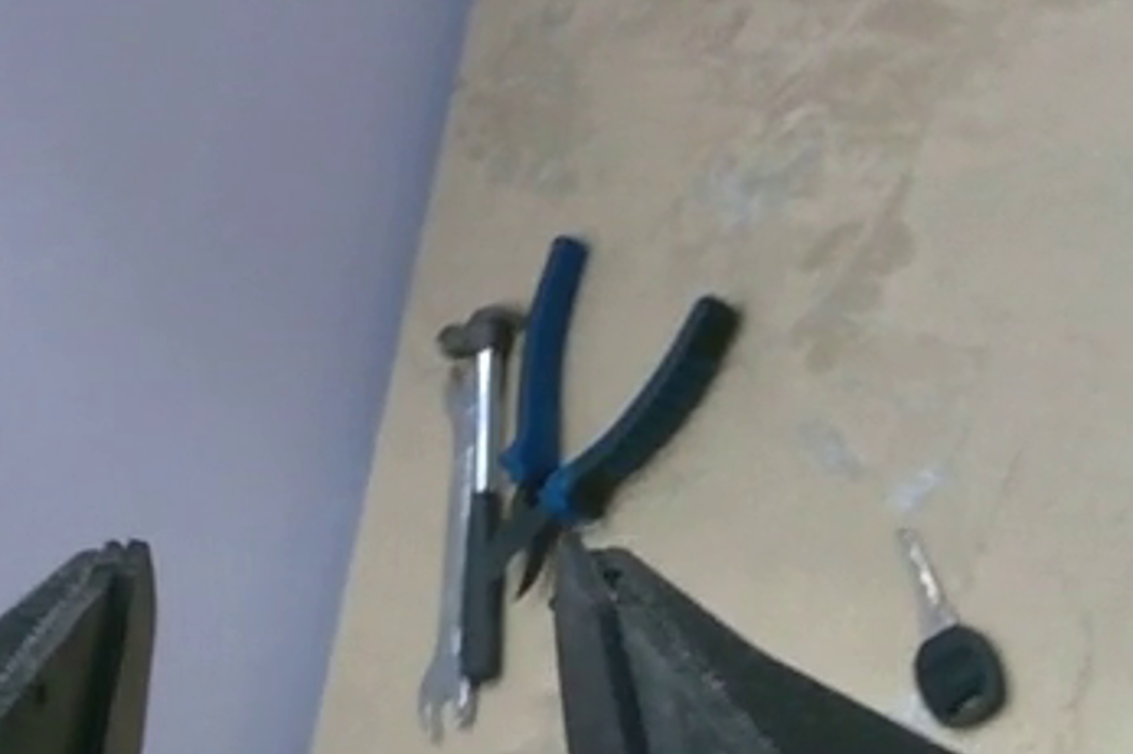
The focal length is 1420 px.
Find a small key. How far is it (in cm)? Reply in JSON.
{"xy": [958, 667], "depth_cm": 41.3}
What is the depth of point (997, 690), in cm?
40.2
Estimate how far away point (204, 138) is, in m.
0.72
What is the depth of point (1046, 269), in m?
0.43
